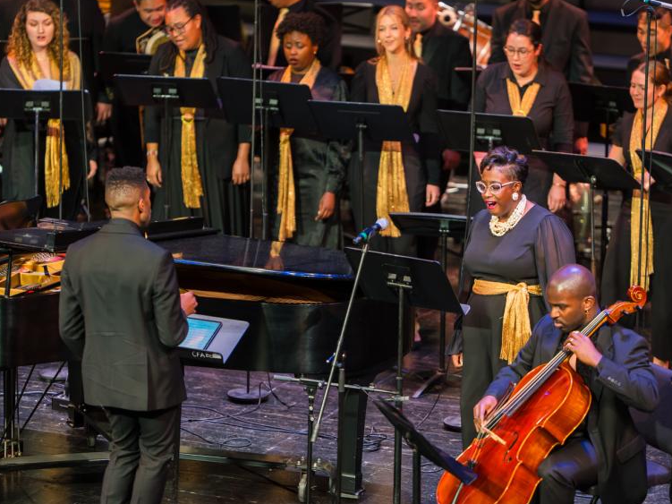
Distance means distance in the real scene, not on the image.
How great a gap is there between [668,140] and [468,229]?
9.82 ft

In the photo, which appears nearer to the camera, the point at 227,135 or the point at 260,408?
the point at 260,408

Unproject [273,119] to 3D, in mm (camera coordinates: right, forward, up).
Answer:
(-365, 16866, 771)

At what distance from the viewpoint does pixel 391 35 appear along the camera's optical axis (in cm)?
1669

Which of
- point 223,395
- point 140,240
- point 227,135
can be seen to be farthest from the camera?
point 227,135

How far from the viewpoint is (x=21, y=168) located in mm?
18573

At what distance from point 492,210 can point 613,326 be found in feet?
4.34

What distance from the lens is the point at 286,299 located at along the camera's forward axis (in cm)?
1258

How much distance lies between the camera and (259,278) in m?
12.9

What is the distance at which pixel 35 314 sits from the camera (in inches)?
457

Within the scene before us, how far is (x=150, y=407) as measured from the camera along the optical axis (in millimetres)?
10570

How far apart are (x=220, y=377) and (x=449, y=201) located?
8506 millimetres

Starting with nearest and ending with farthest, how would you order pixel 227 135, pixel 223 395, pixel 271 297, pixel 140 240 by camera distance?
pixel 140 240 < pixel 271 297 < pixel 223 395 < pixel 227 135

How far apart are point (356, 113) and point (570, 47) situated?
3.56 metres

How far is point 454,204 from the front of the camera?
2402 cm

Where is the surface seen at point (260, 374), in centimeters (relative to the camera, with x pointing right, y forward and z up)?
(-43, 1638, -69)

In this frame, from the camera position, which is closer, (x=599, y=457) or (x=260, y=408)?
(x=599, y=457)

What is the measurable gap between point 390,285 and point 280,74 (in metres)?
6.75

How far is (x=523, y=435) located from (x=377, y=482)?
258cm

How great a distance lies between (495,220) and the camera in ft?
39.3

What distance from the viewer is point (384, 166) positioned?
1691 centimetres

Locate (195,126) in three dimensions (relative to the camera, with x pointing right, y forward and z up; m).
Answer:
(-0.88, 18.25, 0.79)
